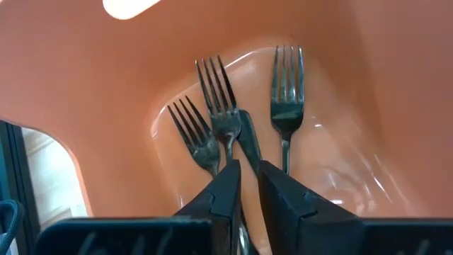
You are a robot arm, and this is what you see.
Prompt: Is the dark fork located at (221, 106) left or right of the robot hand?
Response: left

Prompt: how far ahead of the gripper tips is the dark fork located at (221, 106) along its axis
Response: 3.3in

